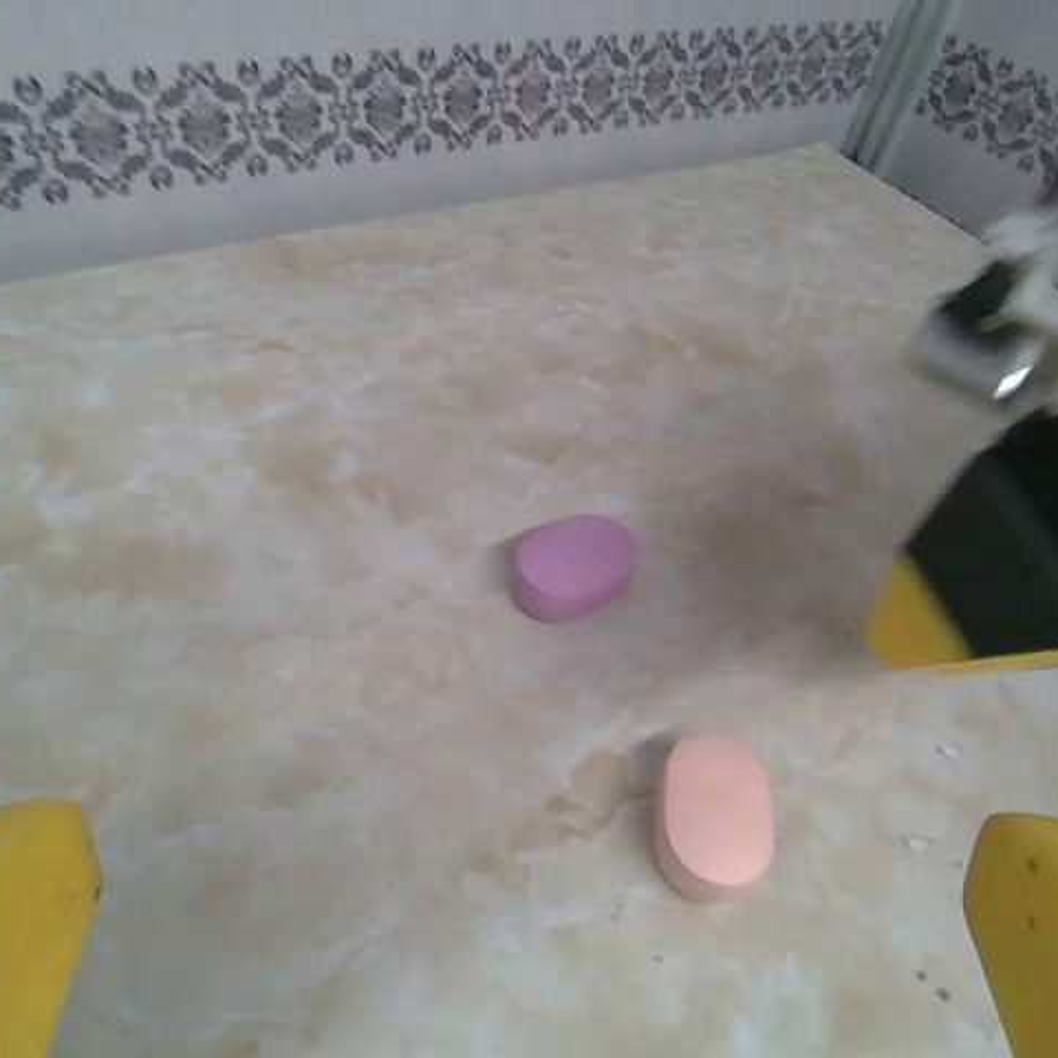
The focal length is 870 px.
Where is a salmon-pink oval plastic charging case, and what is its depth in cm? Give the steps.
Position in the image: (713, 814)
Edge pixels: (715, 737), (715, 898)
Size in the image = 898 - 737 = 161 px
Real size ~ 5.8 cm
Distance from the camera = focal length * real size / size in the image = 870 * 5.8 / 161 = 31.3 cm
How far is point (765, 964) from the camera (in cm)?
30.1
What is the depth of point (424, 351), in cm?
51.1
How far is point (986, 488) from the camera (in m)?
0.236
